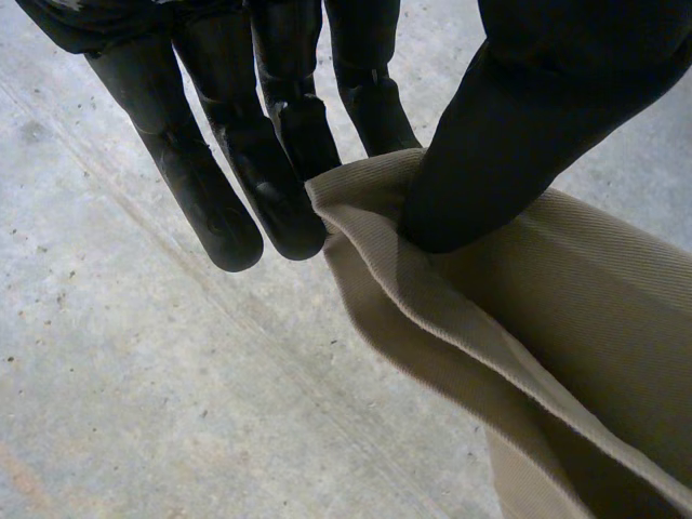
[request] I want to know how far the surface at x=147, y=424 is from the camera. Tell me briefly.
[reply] Around 59.9 cm.
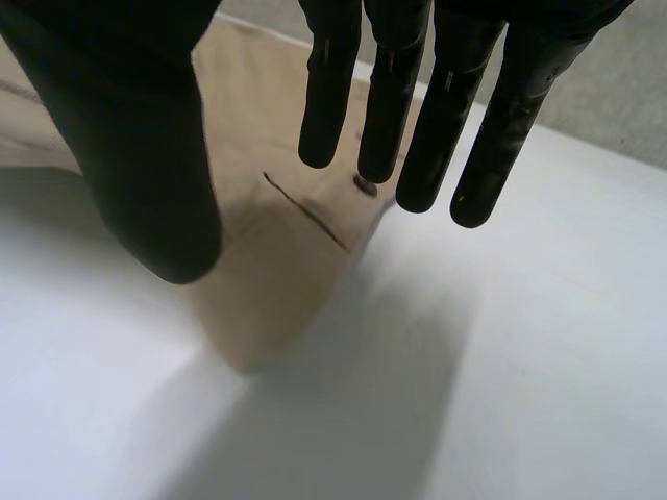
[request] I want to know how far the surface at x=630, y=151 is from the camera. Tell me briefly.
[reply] Around 58.2 cm.
